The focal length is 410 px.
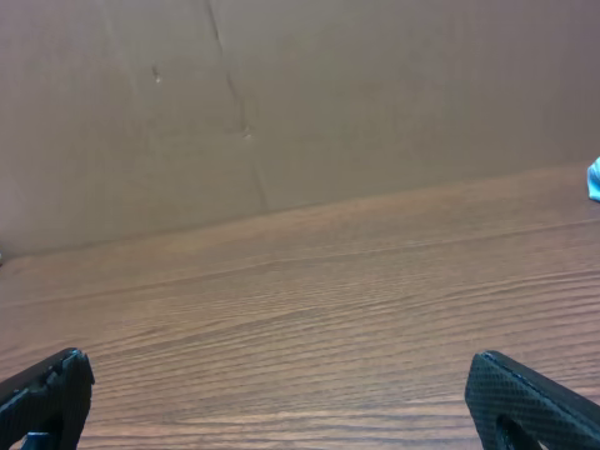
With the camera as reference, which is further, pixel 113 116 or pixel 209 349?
pixel 113 116

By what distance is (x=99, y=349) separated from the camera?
421mm

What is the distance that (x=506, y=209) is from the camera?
0.504 meters

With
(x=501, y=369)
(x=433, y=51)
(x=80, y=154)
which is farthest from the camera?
(x=80, y=154)

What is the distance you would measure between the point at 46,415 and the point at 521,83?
0.607 meters

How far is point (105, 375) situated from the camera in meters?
0.383

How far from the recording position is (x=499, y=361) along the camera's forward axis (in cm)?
8.6

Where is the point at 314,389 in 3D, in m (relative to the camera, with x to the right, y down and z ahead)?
(0.011, 0.130, 0.321)

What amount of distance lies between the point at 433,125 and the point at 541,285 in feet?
0.894

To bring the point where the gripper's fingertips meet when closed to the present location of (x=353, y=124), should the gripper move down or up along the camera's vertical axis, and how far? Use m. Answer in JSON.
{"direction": "up", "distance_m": 0.175}

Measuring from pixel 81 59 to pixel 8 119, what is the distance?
0.540ft

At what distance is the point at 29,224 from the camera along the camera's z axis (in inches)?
26.77

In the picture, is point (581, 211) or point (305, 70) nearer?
point (581, 211)

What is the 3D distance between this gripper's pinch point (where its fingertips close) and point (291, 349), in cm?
28.2

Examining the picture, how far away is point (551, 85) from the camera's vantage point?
1.747 ft

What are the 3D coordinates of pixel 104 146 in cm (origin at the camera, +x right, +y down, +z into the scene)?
(-30.1, -12.0, 60.5)

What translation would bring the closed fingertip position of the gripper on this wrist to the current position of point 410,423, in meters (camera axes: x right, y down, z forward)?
(0.080, 0.100, 0.185)

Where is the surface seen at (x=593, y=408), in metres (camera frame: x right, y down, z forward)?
(0.047, 0.030, 0.068)

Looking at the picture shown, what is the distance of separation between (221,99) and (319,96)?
0.136 m

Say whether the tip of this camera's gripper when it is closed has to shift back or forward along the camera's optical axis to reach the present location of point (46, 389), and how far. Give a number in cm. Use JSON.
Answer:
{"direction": "back", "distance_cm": 2.0}

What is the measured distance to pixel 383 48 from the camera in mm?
522

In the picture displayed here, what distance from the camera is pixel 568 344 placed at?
311mm

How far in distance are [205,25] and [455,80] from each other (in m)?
0.334

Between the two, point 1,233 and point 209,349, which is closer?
point 209,349

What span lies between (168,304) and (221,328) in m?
0.099

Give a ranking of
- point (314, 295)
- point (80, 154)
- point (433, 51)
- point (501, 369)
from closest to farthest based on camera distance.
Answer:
1. point (501, 369)
2. point (314, 295)
3. point (433, 51)
4. point (80, 154)

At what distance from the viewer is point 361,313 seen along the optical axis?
1.280 ft
